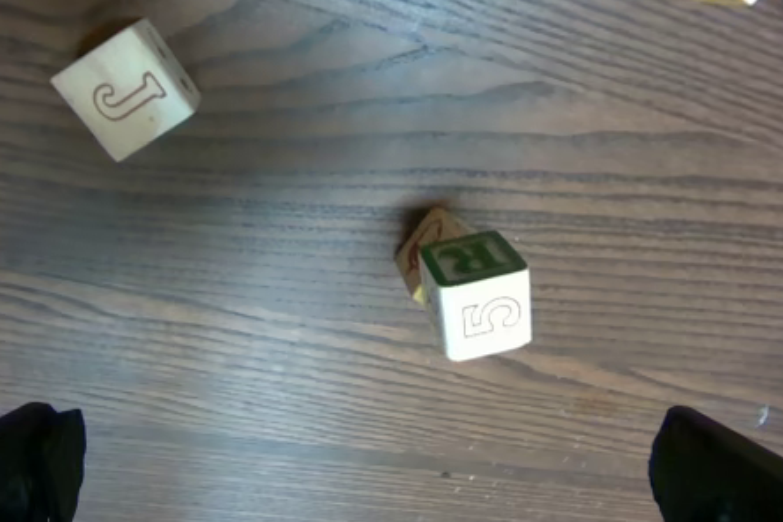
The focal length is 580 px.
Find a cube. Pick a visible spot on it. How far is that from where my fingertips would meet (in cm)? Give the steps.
Where the fingertips would meet: at (340, 438), depth ≈ 9.5 cm
Cube: at (126, 87), depth ≈ 16.8 cm
Ahead = object depth - fingertip depth = 16.8 - 9.5 = 7.3 cm
Right of the fingertips ≈ -6.4 cm
Down from the fingertips ≈ -7.7 cm
Straight-line distance = √(ahead² + right² + down²) = √(7.3² + (-6.4)² + (-7.7)²) = 12.4 cm
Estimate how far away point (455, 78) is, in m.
0.213
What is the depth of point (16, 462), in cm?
8.5
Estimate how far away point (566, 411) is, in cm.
29.7
